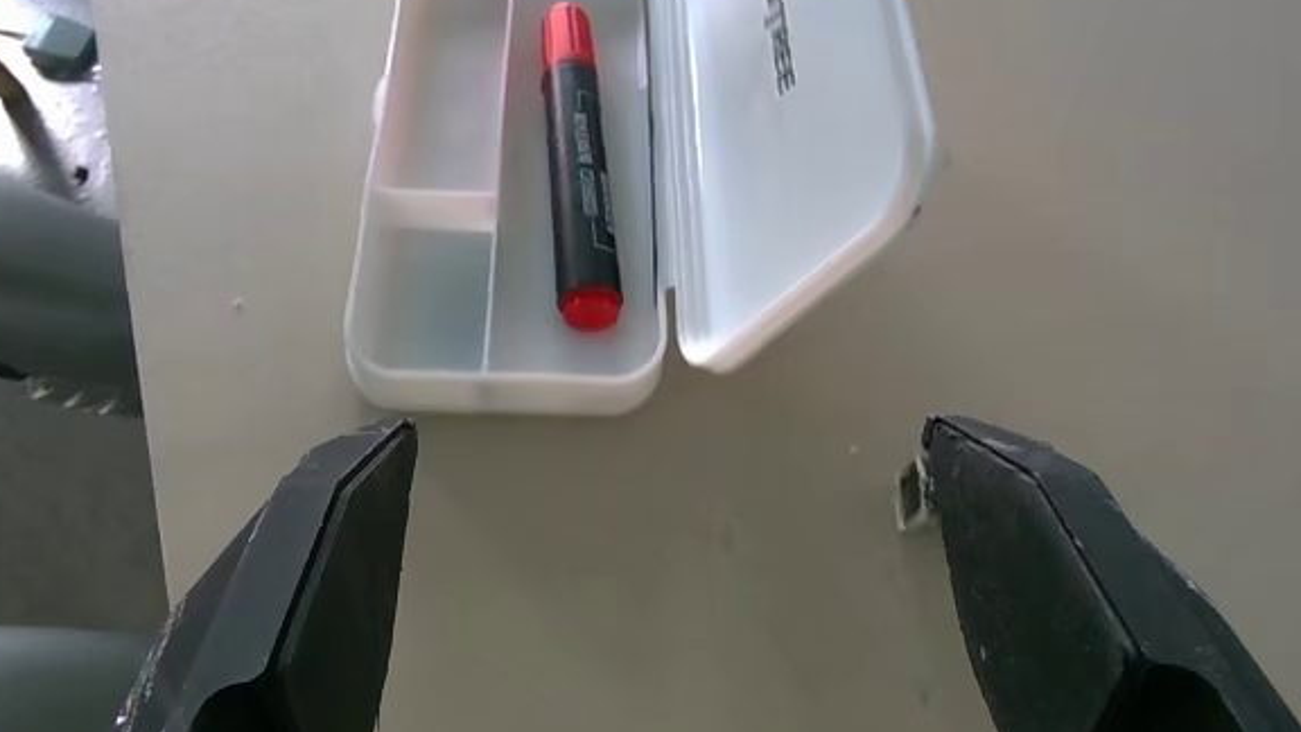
required jaw opening for the red-and-black marker at pixel [583, 163] (meters) ... 0.017
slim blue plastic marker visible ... No.
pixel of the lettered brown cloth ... Lettered brown cloth not found.
